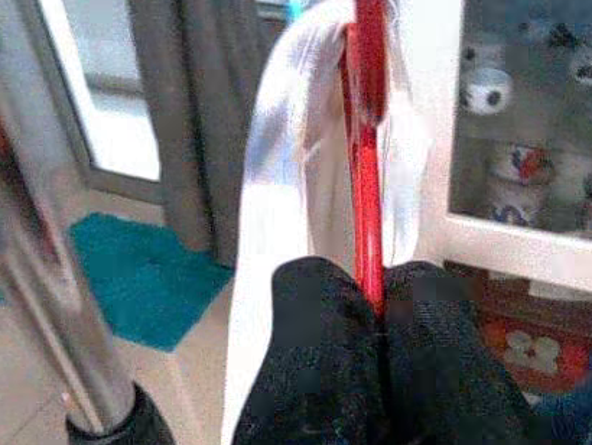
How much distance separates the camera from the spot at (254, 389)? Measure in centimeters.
Somewhere near 6.7 centimeters.

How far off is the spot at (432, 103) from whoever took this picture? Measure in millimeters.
Close to 567 millimeters.

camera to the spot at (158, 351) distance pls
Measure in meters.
Approximately 1.160 meters.

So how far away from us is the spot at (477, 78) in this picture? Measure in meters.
Close to 0.567 meters.

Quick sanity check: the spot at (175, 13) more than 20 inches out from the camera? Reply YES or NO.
YES

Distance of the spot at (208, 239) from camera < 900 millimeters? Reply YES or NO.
NO

